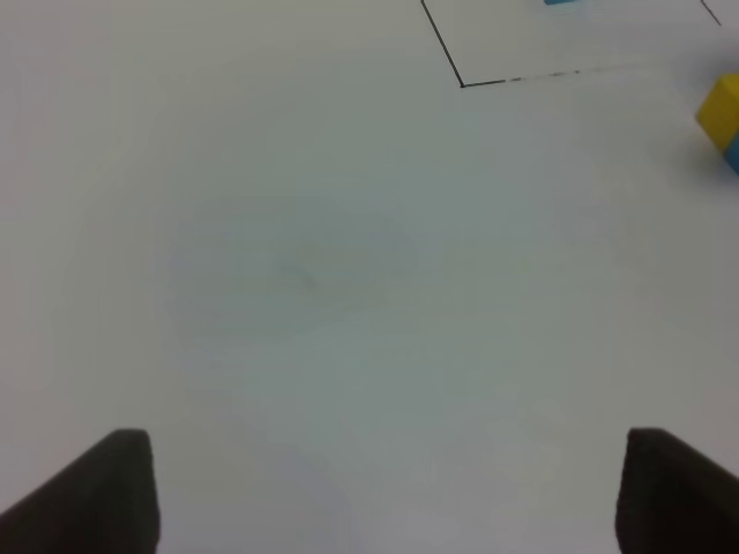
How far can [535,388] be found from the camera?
0.360 meters

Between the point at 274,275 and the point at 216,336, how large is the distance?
0.162ft

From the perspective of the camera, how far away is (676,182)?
442mm

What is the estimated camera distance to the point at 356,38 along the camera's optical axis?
0.531 metres

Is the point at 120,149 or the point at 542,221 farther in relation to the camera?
the point at 120,149

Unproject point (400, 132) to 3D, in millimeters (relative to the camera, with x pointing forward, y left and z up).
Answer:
(471, -21, 95)

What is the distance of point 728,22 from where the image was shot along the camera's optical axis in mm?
542

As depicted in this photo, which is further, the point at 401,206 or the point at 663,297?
the point at 401,206

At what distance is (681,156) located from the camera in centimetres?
45.6

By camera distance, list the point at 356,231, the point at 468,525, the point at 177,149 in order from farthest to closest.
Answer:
the point at 177,149, the point at 356,231, the point at 468,525

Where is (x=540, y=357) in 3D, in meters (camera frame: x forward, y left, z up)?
(0.370, -0.091, -0.044)

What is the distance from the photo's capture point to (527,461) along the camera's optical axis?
13.31 inches

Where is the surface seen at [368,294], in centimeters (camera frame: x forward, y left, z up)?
(39.5, 0.0, -1.2)

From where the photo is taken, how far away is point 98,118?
1.589 feet

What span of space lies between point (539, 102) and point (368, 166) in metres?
0.132

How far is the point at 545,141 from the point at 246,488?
0.947 feet

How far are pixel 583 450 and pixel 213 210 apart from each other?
0.253 m

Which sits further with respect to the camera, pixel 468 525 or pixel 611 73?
pixel 611 73

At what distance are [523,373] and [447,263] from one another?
3.11 inches

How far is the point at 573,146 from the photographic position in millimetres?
461

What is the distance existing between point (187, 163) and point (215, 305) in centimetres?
11.5

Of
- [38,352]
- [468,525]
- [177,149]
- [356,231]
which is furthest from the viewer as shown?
[177,149]

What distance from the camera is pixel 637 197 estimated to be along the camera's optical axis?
17.12 inches
